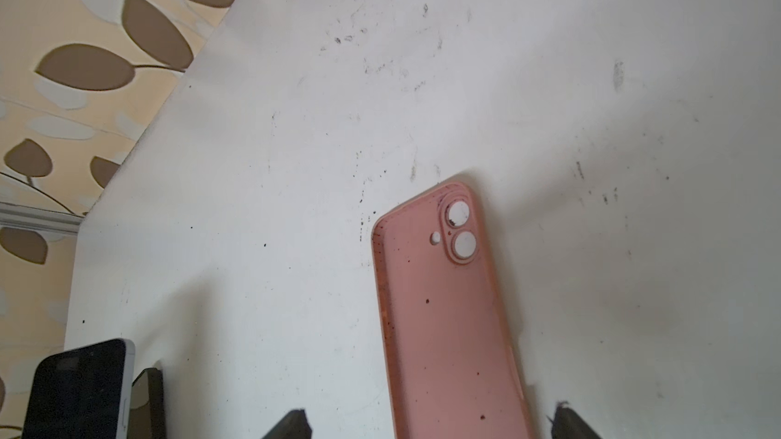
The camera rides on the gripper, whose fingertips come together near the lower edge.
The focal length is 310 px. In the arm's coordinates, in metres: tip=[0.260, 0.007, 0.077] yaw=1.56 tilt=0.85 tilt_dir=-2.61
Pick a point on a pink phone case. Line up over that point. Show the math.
Pink phone case: pixel (462, 426)
Where the gripper would land: (498, 391)
Offset right in the image ~ -0.021 m
Offset up in the image ~ -0.017 m
Image right, in the arm's axes = (cos(yaw), sin(yaw)) = (cos(1.56), sin(1.56)) = (0.011, 1.000)
Image up, in the arm's axes = (-sin(yaw), cos(yaw)) = (-1.000, 0.011)
Move = offset right * image right + offset up * image up = -0.021 * (0.011, 1.000) + (-0.017) * (-1.000, 0.011) = (0.017, -0.021) m
New position = tip + move = (0.260, 0.007) + (0.017, -0.021) = (0.277, -0.014) m
Distance to move = sqrt(0.017**2 + (-0.021)**2) = 0.027 m
Lined up to begin with (within 0.02 m)? 0.027 >= 0.02, so no
